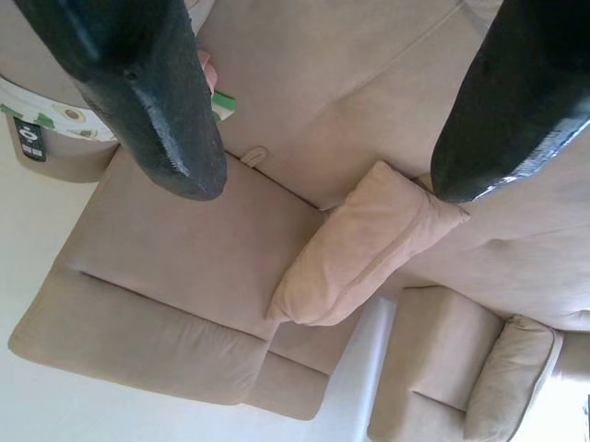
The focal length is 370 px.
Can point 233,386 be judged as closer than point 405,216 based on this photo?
No

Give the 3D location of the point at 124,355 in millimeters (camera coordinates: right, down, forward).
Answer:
(-399, 294, 860)

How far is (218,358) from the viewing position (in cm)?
95.4

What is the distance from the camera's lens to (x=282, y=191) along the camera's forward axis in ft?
3.264

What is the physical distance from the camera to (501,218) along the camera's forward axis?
0.862m

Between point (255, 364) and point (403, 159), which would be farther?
point (255, 364)

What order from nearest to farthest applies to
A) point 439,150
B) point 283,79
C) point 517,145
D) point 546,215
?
point 517,145, point 439,150, point 283,79, point 546,215

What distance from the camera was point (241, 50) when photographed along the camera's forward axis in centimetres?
61.5

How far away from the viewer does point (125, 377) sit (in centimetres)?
87.0

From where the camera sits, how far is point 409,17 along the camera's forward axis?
49.8cm

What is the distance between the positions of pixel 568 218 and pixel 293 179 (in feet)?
2.070

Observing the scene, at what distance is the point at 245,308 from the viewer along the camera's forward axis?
3.207ft

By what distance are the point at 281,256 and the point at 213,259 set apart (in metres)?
0.183

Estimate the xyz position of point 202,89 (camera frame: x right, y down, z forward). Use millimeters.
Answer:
(-19, -29, 76)

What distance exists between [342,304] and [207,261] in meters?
0.359

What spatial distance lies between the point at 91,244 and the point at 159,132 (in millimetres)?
876

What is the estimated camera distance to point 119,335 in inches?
33.69

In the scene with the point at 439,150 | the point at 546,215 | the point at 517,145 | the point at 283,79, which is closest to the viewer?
the point at 517,145

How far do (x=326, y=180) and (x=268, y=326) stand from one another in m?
0.428

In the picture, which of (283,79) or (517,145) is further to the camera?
(283,79)

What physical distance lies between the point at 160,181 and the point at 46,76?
23.64 inches

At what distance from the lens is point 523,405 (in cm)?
137.0

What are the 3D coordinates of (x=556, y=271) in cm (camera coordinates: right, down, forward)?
(69.8, 11.2, 99.7)
